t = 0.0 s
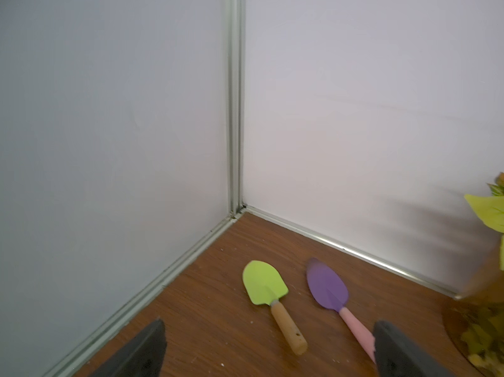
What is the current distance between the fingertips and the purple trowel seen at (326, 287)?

34.0 centimetres

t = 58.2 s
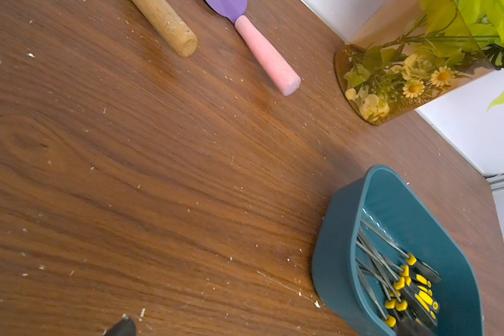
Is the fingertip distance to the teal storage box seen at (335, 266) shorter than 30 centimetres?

Yep

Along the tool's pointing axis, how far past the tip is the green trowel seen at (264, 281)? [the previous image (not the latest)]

23.4 centimetres

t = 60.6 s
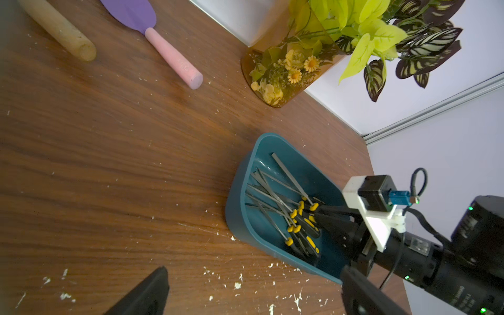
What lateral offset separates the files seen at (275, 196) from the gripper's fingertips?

4.1 centimetres right

